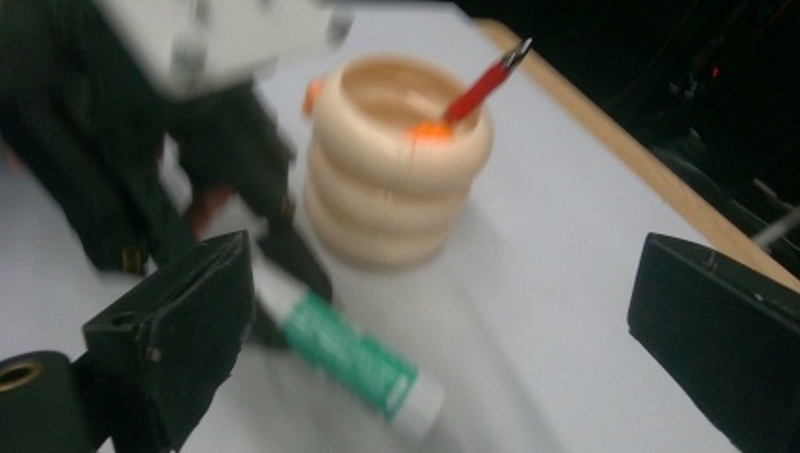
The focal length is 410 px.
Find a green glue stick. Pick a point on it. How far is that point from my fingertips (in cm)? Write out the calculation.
Where the fingertips would meet: at (431, 250), depth ≈ 11.2 cm
Green glue stick: at (382, 378), depth ≈ 15.7 cm
Forward = object depth − fingertip depth = 15.7 − 11.2 = 4.5 cm
Right of the fingertips ≈ -1.6 cm
Down from the fingertips ≈ 5.2 cm
Straight-line distance = √(forward² + right² + down²) = √(4.5² + (-1.6)² + 5.2²) = 7.1 cm
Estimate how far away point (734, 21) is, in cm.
156.3
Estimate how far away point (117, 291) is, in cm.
21.4
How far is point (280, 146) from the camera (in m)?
0.175
